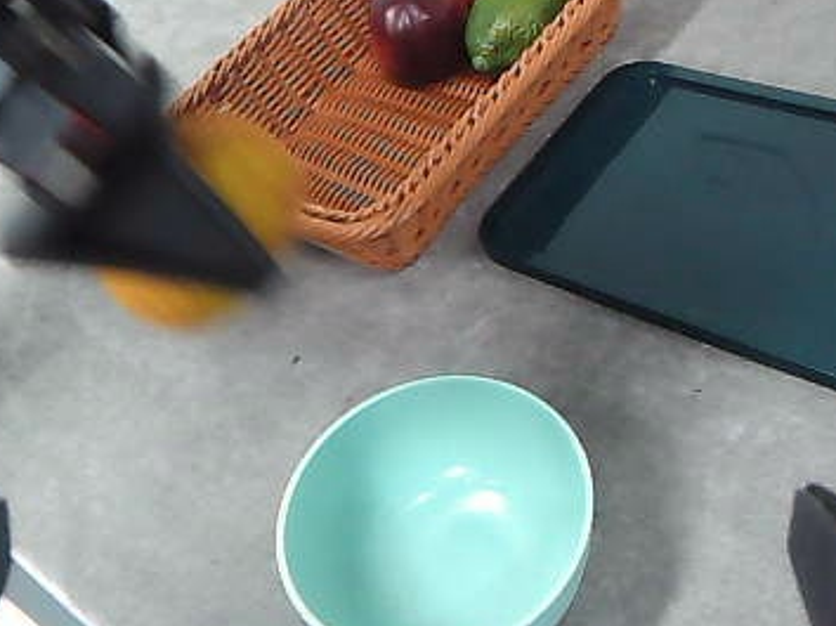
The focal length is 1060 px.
Question: Fingertips: closer than 80 centimeters to the bowl near (435, 511)?
Answer: Yes.

